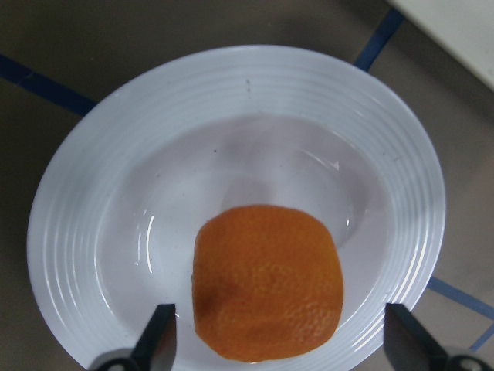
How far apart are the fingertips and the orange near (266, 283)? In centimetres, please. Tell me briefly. The orange near (266, 283) lies roughly 1.4 cm from the fingertips.
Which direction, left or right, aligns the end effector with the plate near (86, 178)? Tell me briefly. The plate near (86, 178) is positioned to the gripper's left.
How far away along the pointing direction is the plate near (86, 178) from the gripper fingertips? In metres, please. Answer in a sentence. Moving straight along its axis, the tool tip reaches the level of the plate near (86, 178) after 0.014 m.
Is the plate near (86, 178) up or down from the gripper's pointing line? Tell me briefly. It's up in the gripper's frame.
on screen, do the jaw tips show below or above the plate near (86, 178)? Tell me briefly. The jaw tips appear below the plate near (86, 178) in the image.
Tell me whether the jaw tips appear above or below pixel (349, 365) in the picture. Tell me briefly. The jaw tips appear above pixel (349, 365) in the picture.
